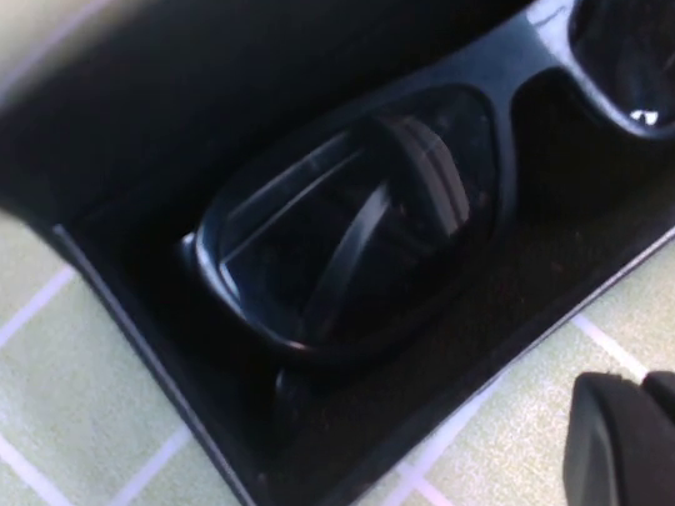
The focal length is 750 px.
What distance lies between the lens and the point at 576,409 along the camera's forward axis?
112 mm

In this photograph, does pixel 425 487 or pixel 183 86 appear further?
pixel 425 487

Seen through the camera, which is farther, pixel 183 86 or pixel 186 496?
pixel 186 496

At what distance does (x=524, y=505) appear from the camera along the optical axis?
0.15 meters

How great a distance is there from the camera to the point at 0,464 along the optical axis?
0.15 m

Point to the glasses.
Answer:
(451, 176)

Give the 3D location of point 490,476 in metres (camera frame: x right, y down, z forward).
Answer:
(0.031, 0.045, 0.150)

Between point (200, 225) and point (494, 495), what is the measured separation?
3.10 inches

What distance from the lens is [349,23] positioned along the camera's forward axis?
128 millimetres

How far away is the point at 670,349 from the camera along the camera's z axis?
0.16 meters

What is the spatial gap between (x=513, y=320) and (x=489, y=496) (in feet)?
0.15

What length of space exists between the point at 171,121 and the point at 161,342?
35 mm

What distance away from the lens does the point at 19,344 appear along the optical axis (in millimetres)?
152

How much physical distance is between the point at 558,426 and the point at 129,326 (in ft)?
0.29

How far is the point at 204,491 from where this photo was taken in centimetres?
14.6

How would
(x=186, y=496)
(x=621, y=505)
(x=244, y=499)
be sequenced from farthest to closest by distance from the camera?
(x=186, y=496)
(x=244, y=499)
(x=621, y=505)

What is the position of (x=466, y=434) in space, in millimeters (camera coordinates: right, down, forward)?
(26, 37, 152)

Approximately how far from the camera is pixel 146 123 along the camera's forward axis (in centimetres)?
11.9
